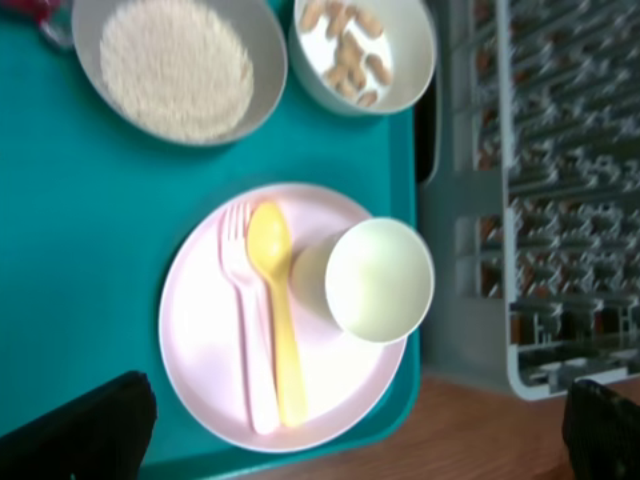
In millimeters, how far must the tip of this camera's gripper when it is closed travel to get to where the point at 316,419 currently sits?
249

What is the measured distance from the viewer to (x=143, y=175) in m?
0.29

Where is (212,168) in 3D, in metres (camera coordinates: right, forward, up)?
(-0.074, 0.312, 0.050)

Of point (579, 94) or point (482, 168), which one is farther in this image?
point (579, 94)

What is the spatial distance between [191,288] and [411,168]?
0.20 meters

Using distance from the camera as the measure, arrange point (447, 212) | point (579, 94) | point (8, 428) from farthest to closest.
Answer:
point (579, 94)
point (447, 212)
point (8, 428)

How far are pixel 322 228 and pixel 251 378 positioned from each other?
0.12m

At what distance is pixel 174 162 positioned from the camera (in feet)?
0.99

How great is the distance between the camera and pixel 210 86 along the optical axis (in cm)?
30.4

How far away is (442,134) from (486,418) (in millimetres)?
268

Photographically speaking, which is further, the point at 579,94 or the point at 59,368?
the point at 579,94

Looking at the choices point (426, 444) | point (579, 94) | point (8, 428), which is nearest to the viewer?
point (8, 428)

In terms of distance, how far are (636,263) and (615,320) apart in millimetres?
79

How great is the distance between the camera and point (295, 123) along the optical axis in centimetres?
33.8

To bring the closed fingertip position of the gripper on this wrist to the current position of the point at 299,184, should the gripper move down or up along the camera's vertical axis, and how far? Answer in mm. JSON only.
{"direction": "up", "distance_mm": 73}

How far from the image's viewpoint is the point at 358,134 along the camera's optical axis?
1.179 ft

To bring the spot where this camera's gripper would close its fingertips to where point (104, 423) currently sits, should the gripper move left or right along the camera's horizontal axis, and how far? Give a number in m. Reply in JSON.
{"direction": "left", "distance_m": 0.046}

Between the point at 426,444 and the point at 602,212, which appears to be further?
the point at 602,212

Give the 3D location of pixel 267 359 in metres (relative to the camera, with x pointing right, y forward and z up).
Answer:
(-0.037, 0.314, -0.085)

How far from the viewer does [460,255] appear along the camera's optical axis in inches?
12.90

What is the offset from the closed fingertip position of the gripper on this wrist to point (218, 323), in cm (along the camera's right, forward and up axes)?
(-7.6, 20.6, -2.2)

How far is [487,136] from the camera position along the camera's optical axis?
1.030 feet

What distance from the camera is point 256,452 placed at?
0.31 m

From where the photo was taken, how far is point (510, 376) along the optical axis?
284 mm

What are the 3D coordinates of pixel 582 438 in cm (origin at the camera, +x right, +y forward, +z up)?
(5.4, 8.4, -4.1)

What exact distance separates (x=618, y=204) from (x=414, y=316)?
1.202ft

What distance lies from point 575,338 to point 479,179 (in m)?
0.24
